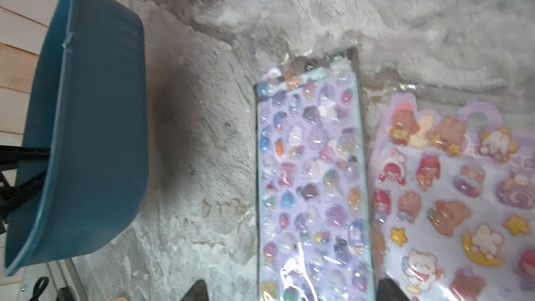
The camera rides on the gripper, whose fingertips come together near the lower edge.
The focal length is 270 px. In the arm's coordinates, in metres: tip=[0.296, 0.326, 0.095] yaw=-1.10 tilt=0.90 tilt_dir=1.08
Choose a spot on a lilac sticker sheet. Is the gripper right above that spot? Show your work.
Lilac sticker sheet: at (487, 195)
Spot straight below the gripper: (375, 263)
Offset right in the picture ≈ 0.058 m
Offset up in the picture ≈ 0.035 m
Picture right, in the arm's axes = (cos(yaw), sin(yaw)) = (cos(-1.10), sin(-1.10)) = (0.454, -0.891)
Picture up, in the arm's axes = (-sin(yaw), cos(yaw)) = (0.891, 0.454)
Move = offset right × picture right + offset up × picture up = 0.058 × (0.454, -0.891) + 0.035 × (0.891, 0.454) = (0.058, -0.036) m
Goal = tip + move = (0.296, 0.326) + (0.058, -0.036) = (0.354, 0.290) m
Length of the move = √(0.058² + (-0.036)²) = 0.068 m
Lined up (within 0.02 m)? 0.068 ≥ 0.02, so no
